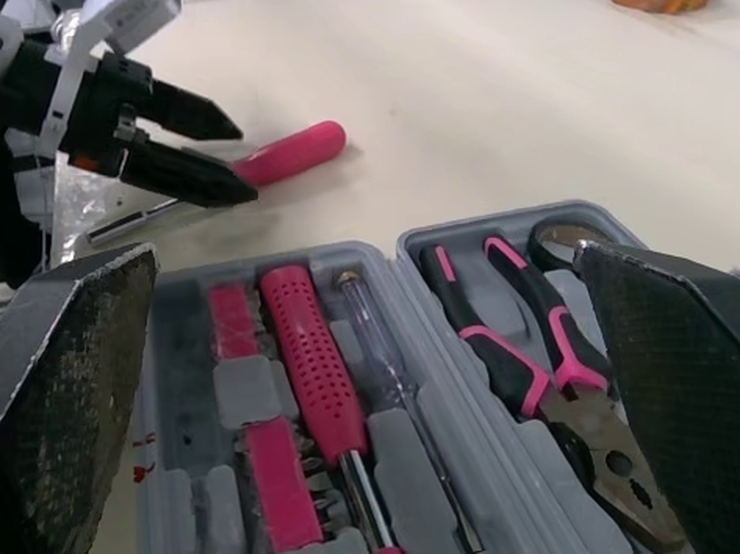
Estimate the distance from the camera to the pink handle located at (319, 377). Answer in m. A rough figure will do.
0.24 metres
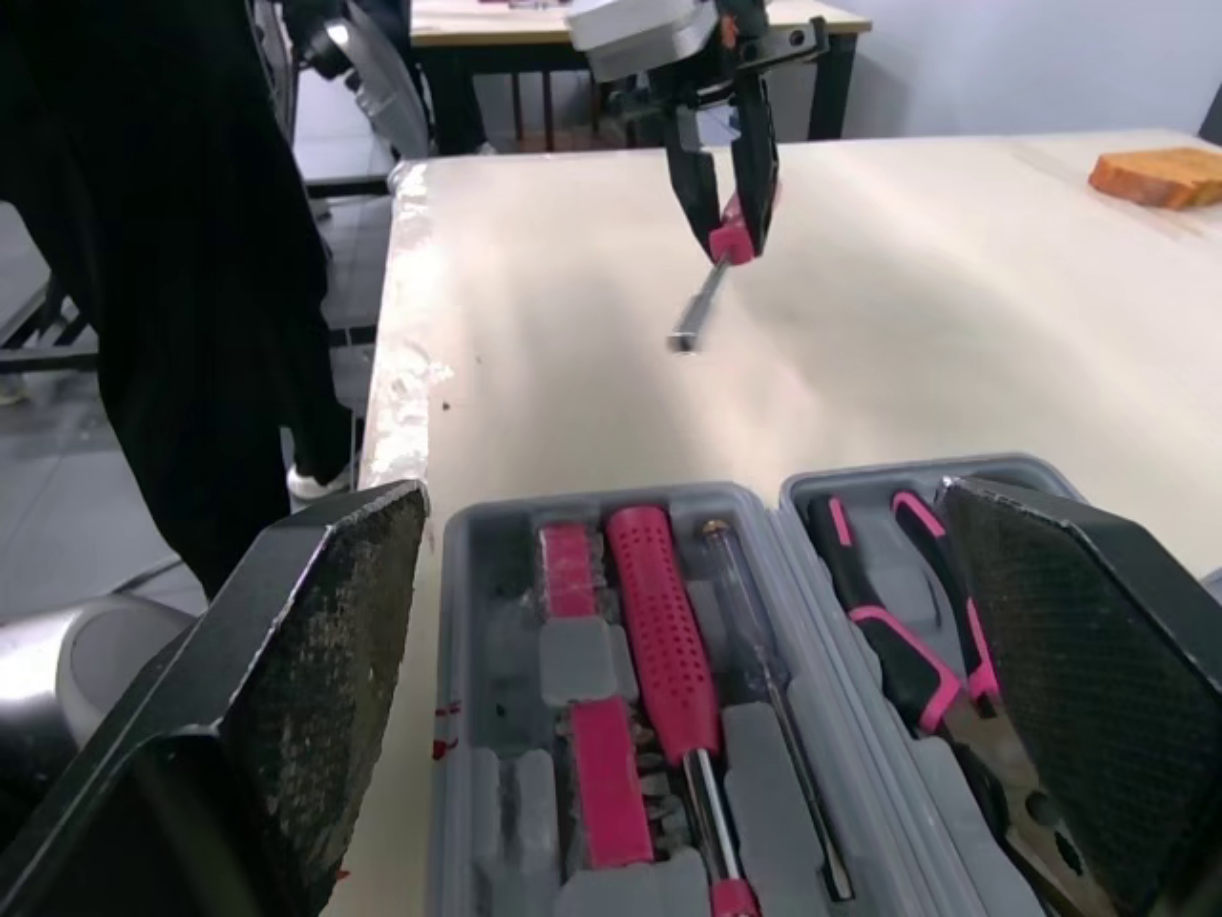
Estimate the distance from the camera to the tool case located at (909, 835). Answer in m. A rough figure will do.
0.19 metres
